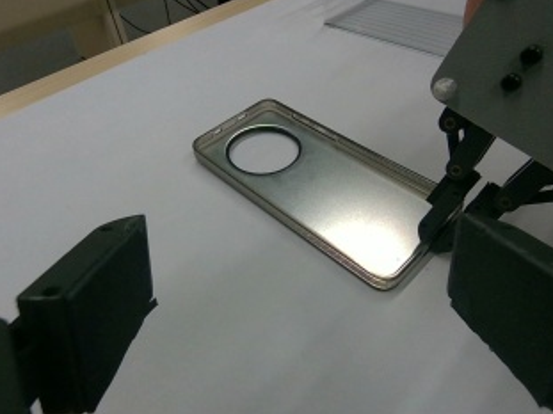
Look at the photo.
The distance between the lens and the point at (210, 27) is 45.1 cm.
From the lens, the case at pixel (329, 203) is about 23.9 cm away.
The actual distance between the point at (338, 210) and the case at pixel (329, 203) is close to 0.8 cm.
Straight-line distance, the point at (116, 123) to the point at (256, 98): 11.9 cm.
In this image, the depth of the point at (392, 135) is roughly 28.4 cm.
